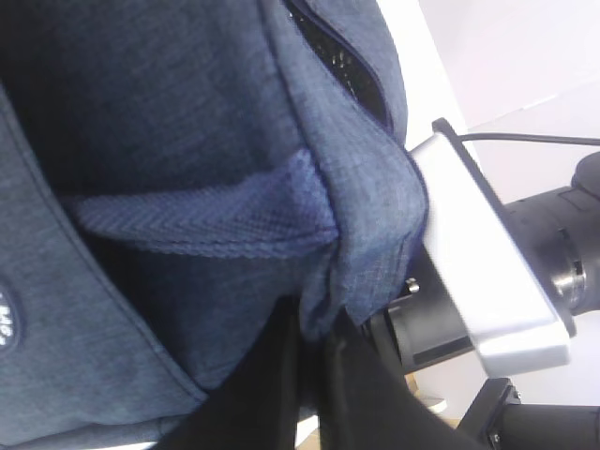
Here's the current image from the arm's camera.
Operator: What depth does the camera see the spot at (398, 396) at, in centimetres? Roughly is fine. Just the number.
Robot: 8
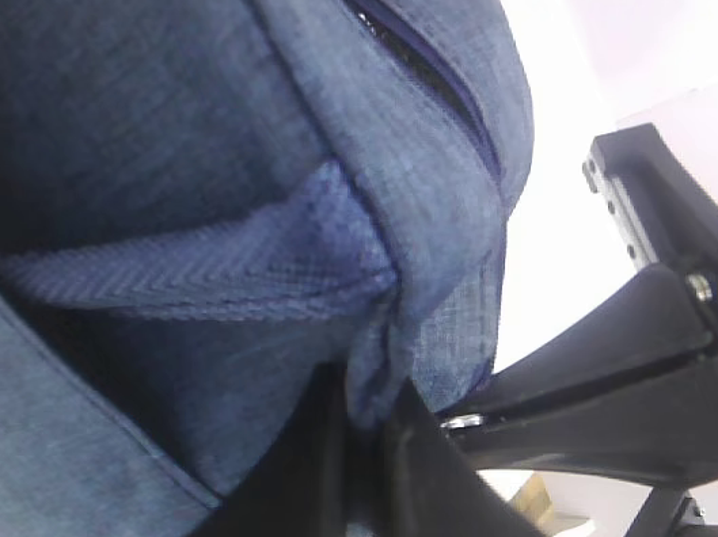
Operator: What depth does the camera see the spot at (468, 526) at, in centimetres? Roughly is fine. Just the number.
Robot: 7
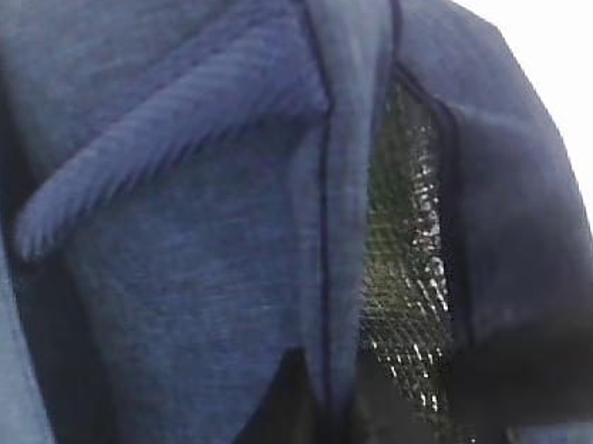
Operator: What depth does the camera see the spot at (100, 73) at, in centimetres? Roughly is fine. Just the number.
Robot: 12
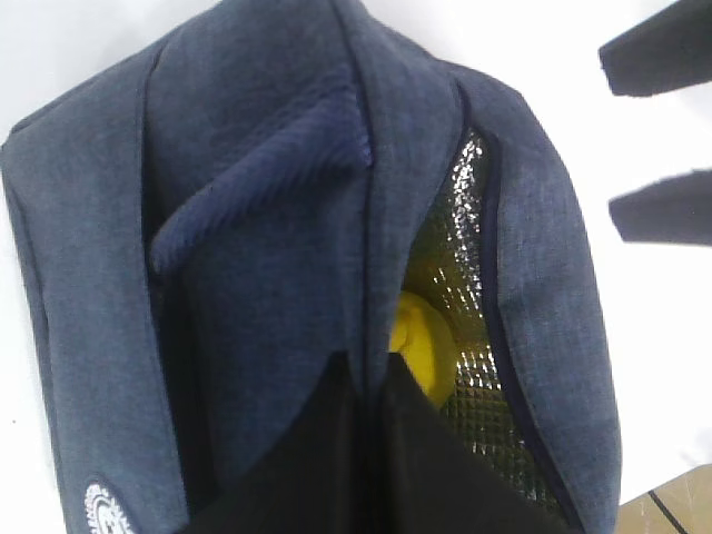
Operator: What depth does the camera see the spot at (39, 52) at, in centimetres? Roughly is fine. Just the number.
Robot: 23
